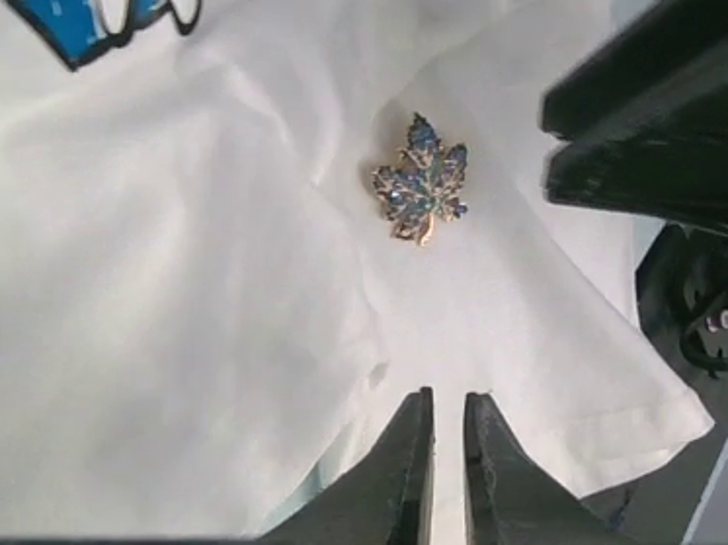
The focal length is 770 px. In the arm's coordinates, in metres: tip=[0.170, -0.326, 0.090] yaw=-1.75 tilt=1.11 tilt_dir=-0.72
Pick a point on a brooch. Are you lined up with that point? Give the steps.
Brooch: at (416, 188)
Where the gripper would land if lowered straight down: (247, 387)
Gap right in the image ≈ 0.066 m
Gap up in the image ≈ 0.061 m
Image right, in the arm's axes = (cos(yaw), sin(yaw)) = (cos(-1.75), sin(-1.75)) = (-0.178, -0.984)
Image up, in the arm's axes = (-sin(yaw), cos(yaw)) = (0.984, -0.178)
Move = gap right · image right + gap up · image up = 0.066 · (-0.178, -0.984) + 0.061 · (0.984, -0.178) = (0.048, -0.076) m
Target = tip + move = (0.170, -0.326) + (0.048, -0.076) = (0.218, -0.402) m
Length of the move = √(0.048² + (-0.076)²) = 0.090 m
Lined up (within 0.02 m)? 0.090 ≥ 0.02, so no
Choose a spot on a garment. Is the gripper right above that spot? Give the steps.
Garment: at (125, 71)
Where the gripper would land if lowered straight down: (247, 387)
Gap right in the image ≈ -0.030 m
Gap up in the image ≈ 0.078 m
Image right, in the arm's axes = (cos(yaw), sin(yaw)) = (cos(-1.75), sin(-1.75)) = (-0.178, -0.984)
Image up, in the arm's axes = (-sin(yaw), cos(yaw)) = (0.984, -0.178)
Move = gap right · image right + gap up · image up = -0.030 · (-0.178, -0.984) + 0.078 · (0.984, -0.178) = (0.082, 0.016) m
Target = tip + move = (0.170, -0.326) + (0.082, 0.016) = (0.252, -0.310) m
Length of the move = √(0.082² + 0.016²) = 0.084 m
Lined up (within 0.02 m)? 0.084 ≥ 0.02, so no
